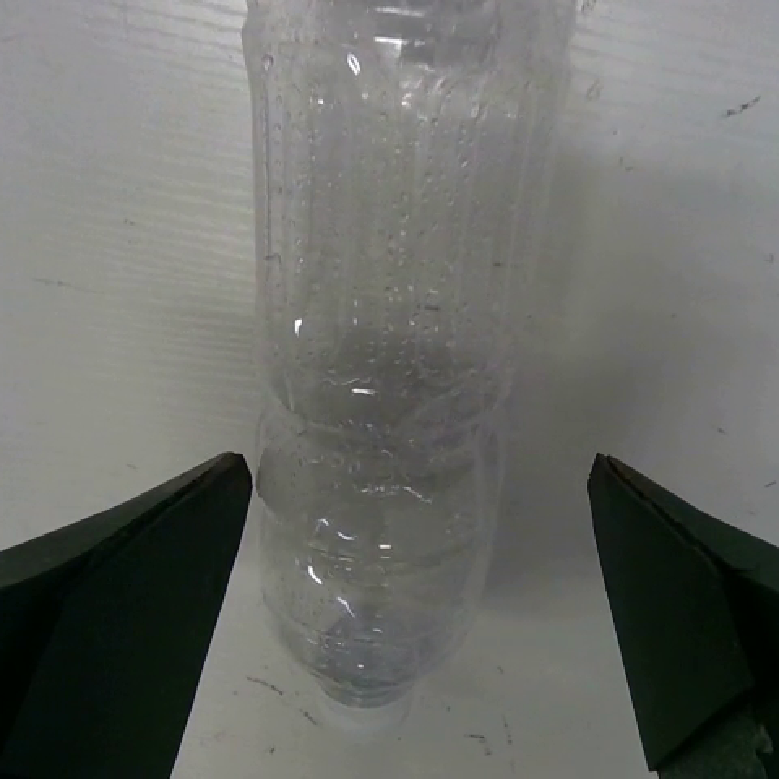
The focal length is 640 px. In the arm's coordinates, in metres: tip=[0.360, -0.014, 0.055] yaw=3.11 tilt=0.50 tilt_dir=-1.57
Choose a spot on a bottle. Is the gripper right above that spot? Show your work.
Bottle: pixel (406, 112)
Spot straight below the gripper: (424, 418)
Error right in the image ≈ -0.004 m
Error up in the image ≈ 0.079 m
Image right, in the arm's axes = (cos(yaw), sin(yaw)) = (cos(3.11), sin(3.11)) = (-1.000, 0.032)
Image up, in the arm's axes = (-sin(yaw), cos(yaw)) = (-0.032, -1.000)
Move = error right × image right + error up × image up = -0.004 × (-1.000, 0.032) + 0.079 × (-0.032, -1.000) = (0.001, -0.079) m
Goal = tip + move = (0.360, -0.014) + (0.001, -0.079) = (0.361, -0.093) m
Length of the move = √(0.001² + (-0.079)²) = 0.079 m
Lined up (within 0.02 m)? 0.079 ≥ 0.02, so no
